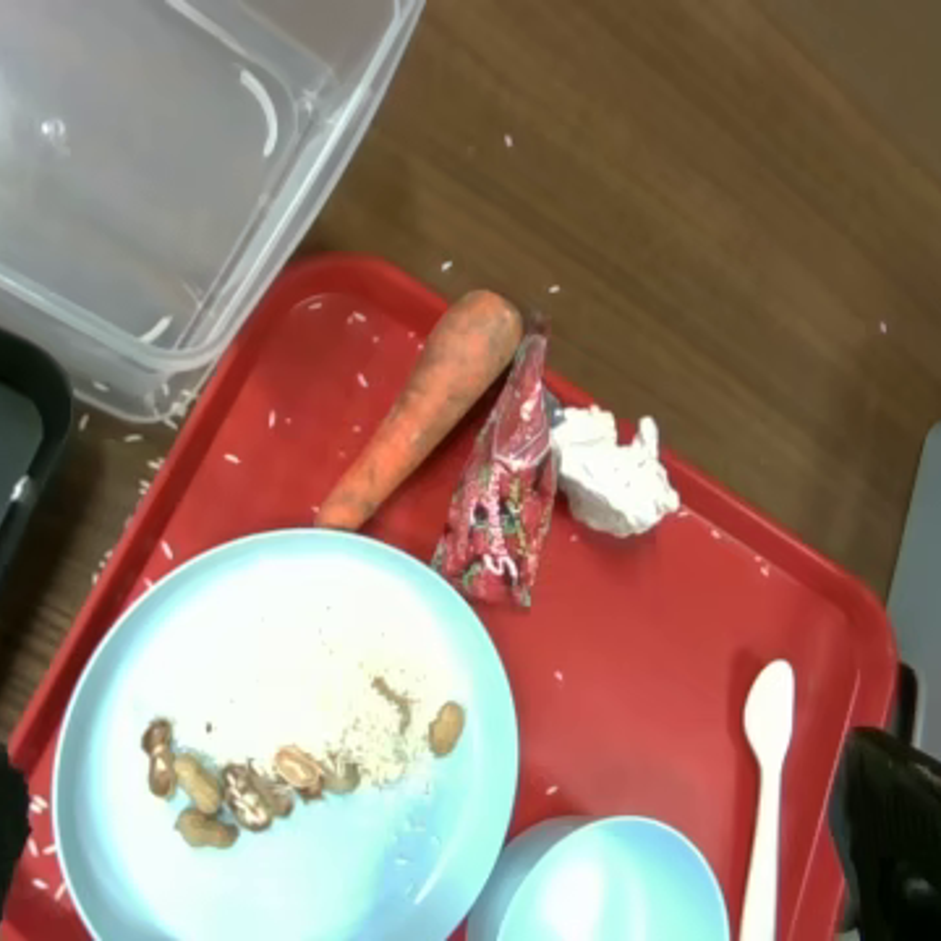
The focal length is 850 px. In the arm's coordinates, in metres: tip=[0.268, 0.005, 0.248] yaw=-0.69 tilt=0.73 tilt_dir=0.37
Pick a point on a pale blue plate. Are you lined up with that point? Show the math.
Pale blue plate: at (369, 866)
Spot straight below the gripper: (158, 656)
Offset right in the image ~ 0.089 m
Offset up in the image ~ -0.086 m
Image right, in the arm's axes = (cos(yaw), sin(yaw)) = (cos(-0.69), sin(-0.69)) = (0.771, -0.637)
Image up, in the arm's axes = (-sin(yaw), cos(yaw)) = (0.637, 0.771)
Move = offset right * image right + offset up * image up = 0.089 * (0.771, -0.637) + (-0.086) * (0.637, 0.771) = (0.014, -0.123) m
New position = tip + move = (0.268, 0.005) + (0.014, -0.123) = (0.282, -0.118) m
Length of the move = sqrt(0.014**2 + (-0.123)**2) = 0.124 m
Lined up (within 0.02 m)? 0.124 >= 0.02, so no
